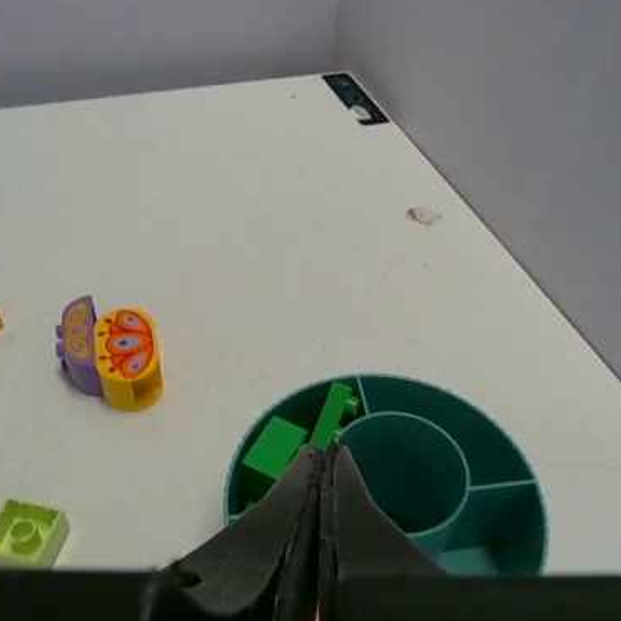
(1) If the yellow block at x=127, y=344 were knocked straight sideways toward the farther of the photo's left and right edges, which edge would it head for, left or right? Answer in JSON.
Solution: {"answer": "right"}
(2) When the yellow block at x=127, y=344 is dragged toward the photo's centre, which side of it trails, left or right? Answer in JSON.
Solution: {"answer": "left"}
